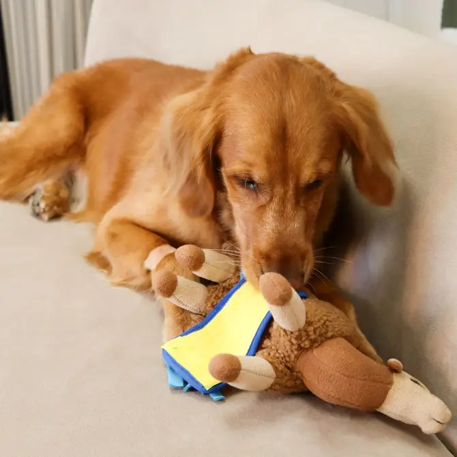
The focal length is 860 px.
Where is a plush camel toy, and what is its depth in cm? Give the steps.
Position in the image: (291, 344)
Edge pixels: (152, 274), (447, 421)
Apparent span = √((447 − 152)² + (421 − 274)²) = 330 px
Physical span ≈ 30.0 cm
Distance = focal length × physical span ÷ apparent span = 860 × 30.0 ÷ 330 = 78.2 cm
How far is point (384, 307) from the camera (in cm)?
91.3
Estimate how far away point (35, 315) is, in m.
0.929
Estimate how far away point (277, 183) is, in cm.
87.6
